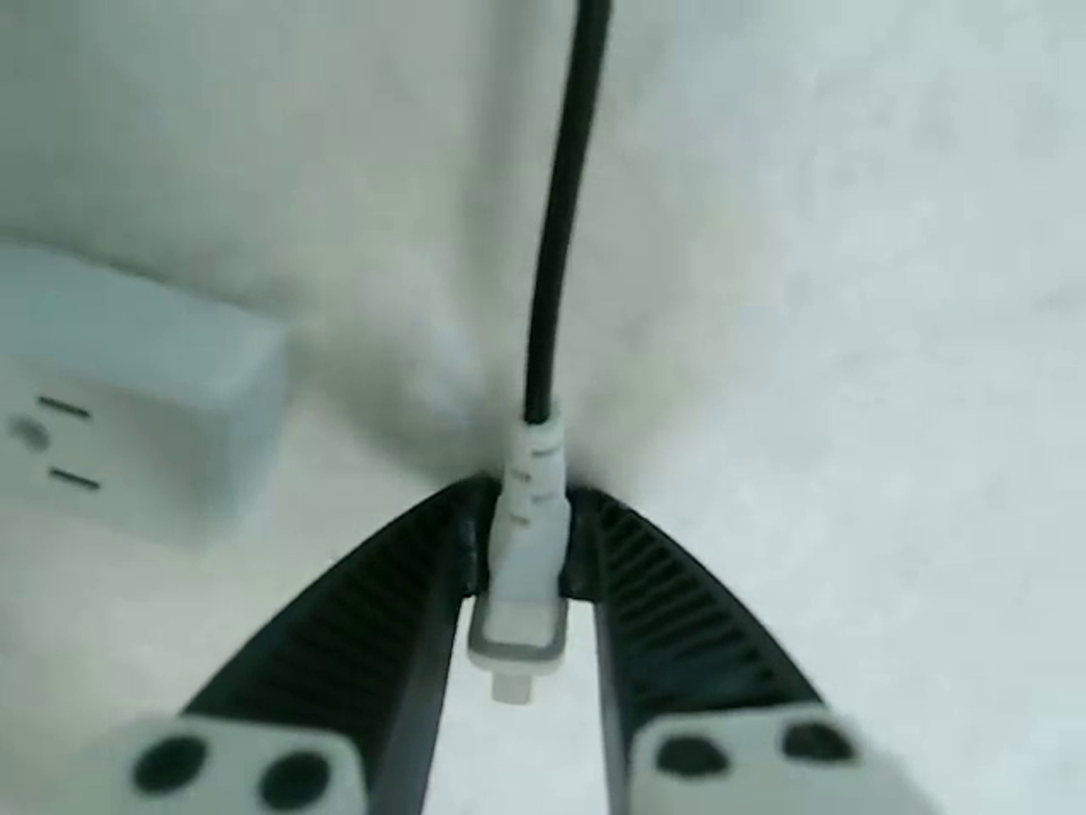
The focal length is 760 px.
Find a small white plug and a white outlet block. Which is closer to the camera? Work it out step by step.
Small white plug: pixel (518, 623), depth ≈ 11.6 cm
White outlet block: pixel (145, 389), depth ≈ 8.3 cm
Comparison: 8.3 < 11.6
Closer to the camera: white outlet block
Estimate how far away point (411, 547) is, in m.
0.104
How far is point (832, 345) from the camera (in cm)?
9.9
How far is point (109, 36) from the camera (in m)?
0.084
